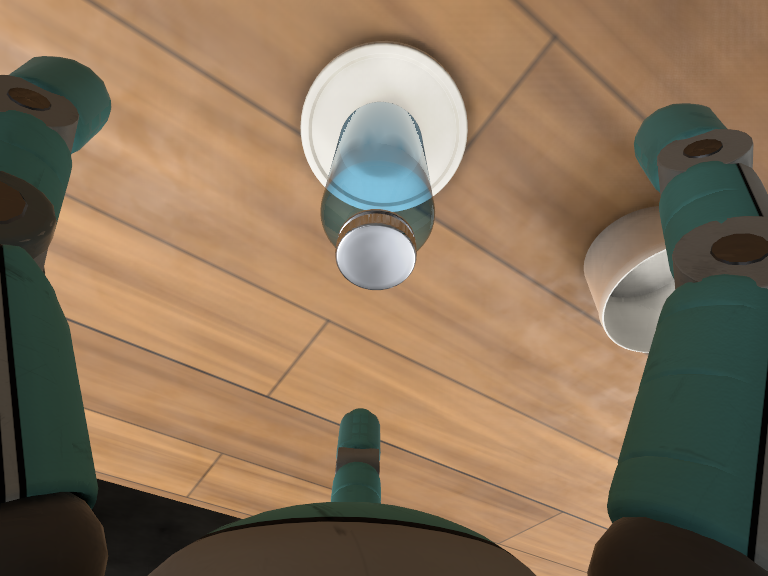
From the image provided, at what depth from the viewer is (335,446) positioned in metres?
0.495

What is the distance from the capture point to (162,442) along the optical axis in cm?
49.3

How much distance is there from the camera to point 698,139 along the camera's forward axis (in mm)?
112

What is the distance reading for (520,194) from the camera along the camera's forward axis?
0.298 meters

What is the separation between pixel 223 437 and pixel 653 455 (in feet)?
1.639

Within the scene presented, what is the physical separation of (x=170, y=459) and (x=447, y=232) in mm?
442

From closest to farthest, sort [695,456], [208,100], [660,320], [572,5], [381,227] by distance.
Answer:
[695,456], [660,320], [381,227], [572,5], [208,100]

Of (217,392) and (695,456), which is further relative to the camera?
(217,392)

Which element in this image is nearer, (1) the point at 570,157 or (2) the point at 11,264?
(2) the point at 11,264

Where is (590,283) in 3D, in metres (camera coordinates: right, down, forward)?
(0.154, -0.003, 0.317)

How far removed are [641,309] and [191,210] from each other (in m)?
0.355

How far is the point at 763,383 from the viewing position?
63 mm

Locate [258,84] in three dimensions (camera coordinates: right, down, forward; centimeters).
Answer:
(-7.6, -12.3, 25.6)

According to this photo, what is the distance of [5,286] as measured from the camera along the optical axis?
0.068 meters

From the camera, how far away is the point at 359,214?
164mm

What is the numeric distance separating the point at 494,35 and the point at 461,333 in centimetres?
23.2

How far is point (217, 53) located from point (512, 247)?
0.770 ft

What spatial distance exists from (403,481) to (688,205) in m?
0.520

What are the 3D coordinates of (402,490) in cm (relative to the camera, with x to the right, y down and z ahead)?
(2.4, 26.5, 55.7)

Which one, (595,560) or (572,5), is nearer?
(595,560)

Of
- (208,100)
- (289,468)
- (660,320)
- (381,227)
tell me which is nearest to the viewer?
(660,320)

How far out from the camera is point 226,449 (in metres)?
0.501

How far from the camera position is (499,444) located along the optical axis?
48.9cm
